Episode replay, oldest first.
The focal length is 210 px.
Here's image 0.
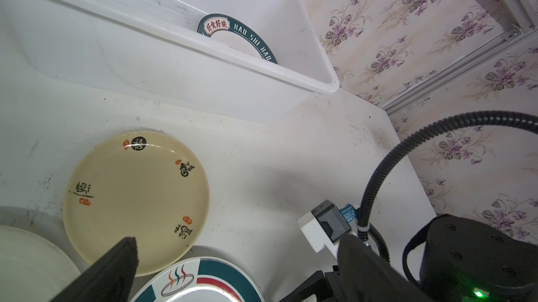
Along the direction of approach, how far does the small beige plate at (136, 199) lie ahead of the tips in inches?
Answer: 5 inches.
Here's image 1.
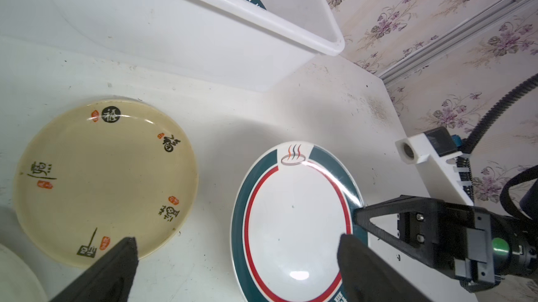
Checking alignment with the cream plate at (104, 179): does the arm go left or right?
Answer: Left.
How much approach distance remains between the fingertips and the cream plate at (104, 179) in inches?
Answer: 4 inches.
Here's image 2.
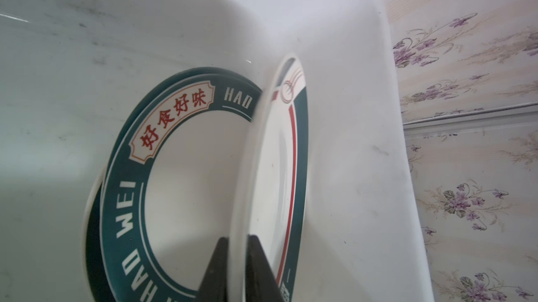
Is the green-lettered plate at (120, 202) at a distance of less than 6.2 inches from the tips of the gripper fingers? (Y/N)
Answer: Y.
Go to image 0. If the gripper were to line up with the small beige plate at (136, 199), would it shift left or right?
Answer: Left.
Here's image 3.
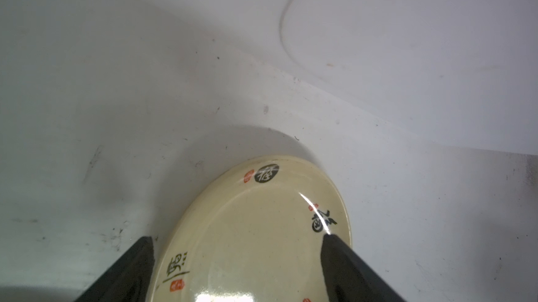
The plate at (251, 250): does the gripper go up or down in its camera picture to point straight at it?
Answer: Down.
